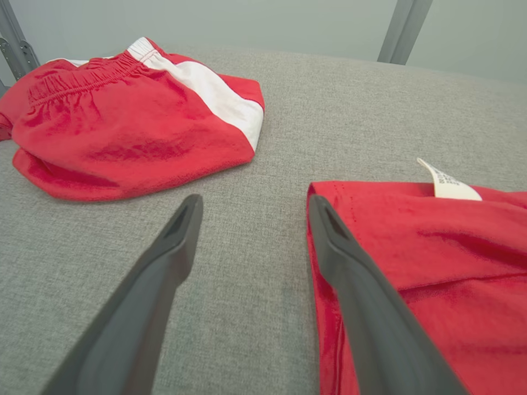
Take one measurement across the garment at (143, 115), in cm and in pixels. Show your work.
Actual size ~ 17.5 cm
Edge pixels: (20, 147), (259, 86)
Apparent size = sqrt((259 - 20)**2 + (147 - 86)**2) = 247 px
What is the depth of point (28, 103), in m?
0.21
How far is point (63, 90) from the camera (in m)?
0.19
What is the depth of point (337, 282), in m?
0.08
